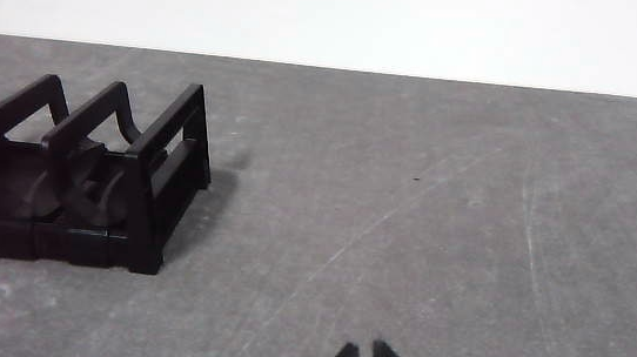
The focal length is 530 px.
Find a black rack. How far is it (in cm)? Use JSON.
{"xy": [62, 199], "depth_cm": 30.3}
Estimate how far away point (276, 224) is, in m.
0.375
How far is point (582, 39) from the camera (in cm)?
66.4
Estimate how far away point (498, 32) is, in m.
0.662
